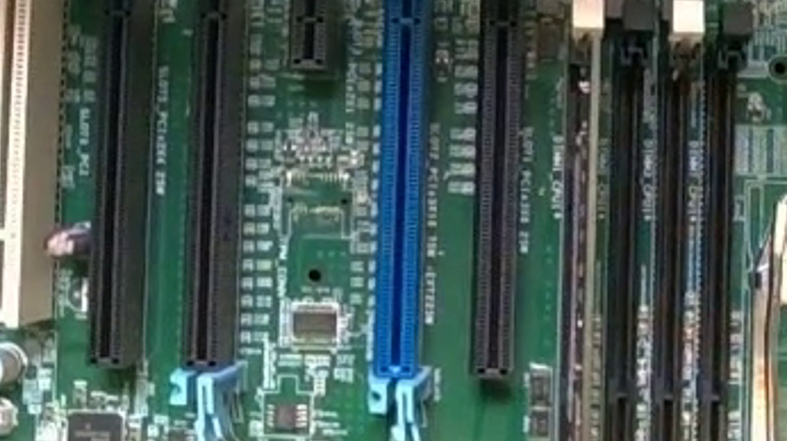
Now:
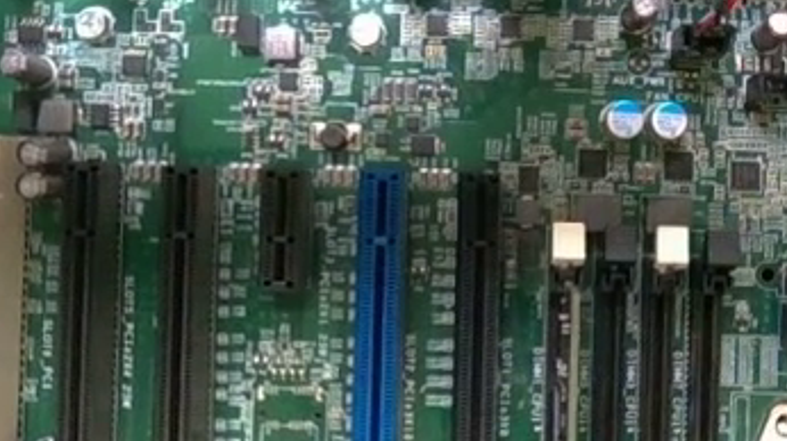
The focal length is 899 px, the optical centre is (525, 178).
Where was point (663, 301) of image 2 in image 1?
[678, 89]
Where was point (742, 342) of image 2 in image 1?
[756, 132]
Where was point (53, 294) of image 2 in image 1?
[90, 83]
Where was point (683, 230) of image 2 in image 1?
[698, 2]
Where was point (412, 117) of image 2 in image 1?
out of view
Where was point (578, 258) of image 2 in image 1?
[597, 29]
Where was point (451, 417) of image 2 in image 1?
[473, 203]
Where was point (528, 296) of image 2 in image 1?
[548, 87]
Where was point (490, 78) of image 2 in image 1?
out of view
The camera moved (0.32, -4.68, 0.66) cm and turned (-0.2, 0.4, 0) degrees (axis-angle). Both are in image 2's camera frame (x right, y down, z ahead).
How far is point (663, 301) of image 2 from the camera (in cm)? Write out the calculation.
In image 1: (678, 89)
Lens distortion: small
Corrected for the turn = (678, 89) rotated by (0.2, -0.4, 0) degrees = (672, 86)
Parallax in y = 86 - 301 = -215 px
Pixels from centre = 86 - 178 = -92 px
Depth = (focal length * move down - pixels from centre * move ahead) / parallax = (899 * (-4.68) - (-92) * 0.66) / (-215) = (-4207.32 - (-60.72)) / (-215) = -4146.6 / (-215) = 19.3 cm
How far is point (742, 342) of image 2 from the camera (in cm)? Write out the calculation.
In image 1: (756, 132)
Lens distortion: small
Corrected for the turn = (756, 132) rotated by (0.2, -0.4, 0) degrees = (749, 129)
Parallax in y = 129 - 342 = -213 px
Pixels from centre = 129 - 178 = -49 px
Depth = (focal length * move down - pixels from centre * move ahead) / parallax = (899 * (-4.68) - (-49) * 0.66) / (-213) = (-4207.32 - (-32.34)) / (-213) = -4174.98 / (-213) = 19.6 cm
